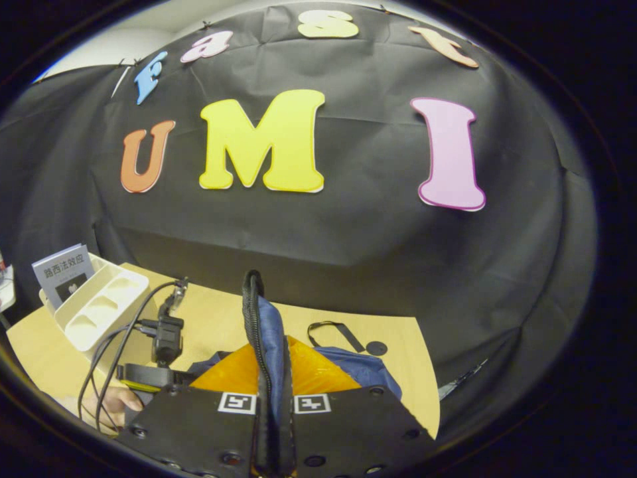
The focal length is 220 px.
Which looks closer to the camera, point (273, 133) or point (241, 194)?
point (273, 133)

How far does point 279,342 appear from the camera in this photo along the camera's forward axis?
116mm

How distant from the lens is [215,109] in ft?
1.449

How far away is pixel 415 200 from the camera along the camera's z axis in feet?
1.384

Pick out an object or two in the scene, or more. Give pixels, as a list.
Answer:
- cream bookshelf (101,305)

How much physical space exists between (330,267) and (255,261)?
19.3cm

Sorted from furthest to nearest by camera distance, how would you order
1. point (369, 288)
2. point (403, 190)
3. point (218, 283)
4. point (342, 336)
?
1. point (218, 283)
2. point (369, 288)
3. point (342, 336)
4. point (403, 190)

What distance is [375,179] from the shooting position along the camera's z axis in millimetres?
433

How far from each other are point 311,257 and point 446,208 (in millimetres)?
347

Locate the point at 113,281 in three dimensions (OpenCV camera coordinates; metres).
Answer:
(-0.405, 0.096, 0.264)

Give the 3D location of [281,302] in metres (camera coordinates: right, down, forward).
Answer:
(-0.103, 0.206, 0.576)

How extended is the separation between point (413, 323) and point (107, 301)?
2.472 ft

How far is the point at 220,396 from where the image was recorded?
0.174 ft

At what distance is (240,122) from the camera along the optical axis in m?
0.447

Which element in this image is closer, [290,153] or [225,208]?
[290,153]

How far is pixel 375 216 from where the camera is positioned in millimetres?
452

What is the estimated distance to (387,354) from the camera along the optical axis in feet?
1.368
